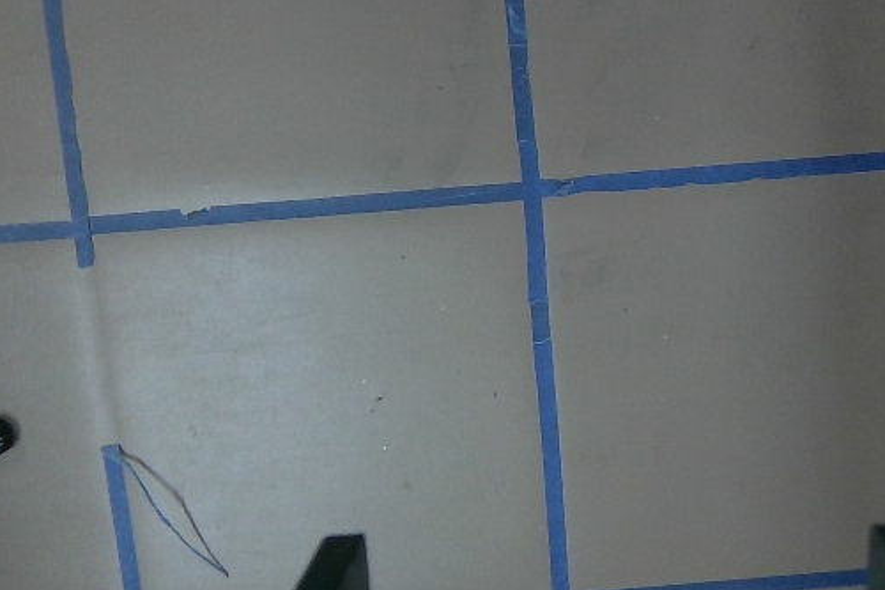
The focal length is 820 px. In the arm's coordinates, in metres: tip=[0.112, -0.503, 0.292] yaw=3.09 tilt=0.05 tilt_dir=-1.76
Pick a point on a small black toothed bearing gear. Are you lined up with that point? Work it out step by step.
Small black toothed bearing gear: pixel (0, 436)
Where the gripper would land: (572, 323)
Gap right in the picture ≈ -0.320 m
Gap up in the picture ≈ -0.057 m
Picture right, in the arm's axes = (cos(yaw), sin(yaw)) = (cos(3.09), sin(3.09)) = (-0.999, 0.052)
Picture up, in the arm's axes = (-sin(yaw), cos(yaw)) = (-0.052, -0.999)
Move = gap right × picture right + gap up × picture up = -0.320 × (-0.999, 0.052) + (-0.057) × (-0.052, -0.999) = (0.323, 0.040) m
Goal = tip + move = (0.112, -0.503) + (0.323, 0.040) = (0.435, -0.463) m
Distance to move = √(0.323² + 0.040²) = 0.325 m
Lined up (within 0.02 m)? 0.325 ≥ 0.02, so no
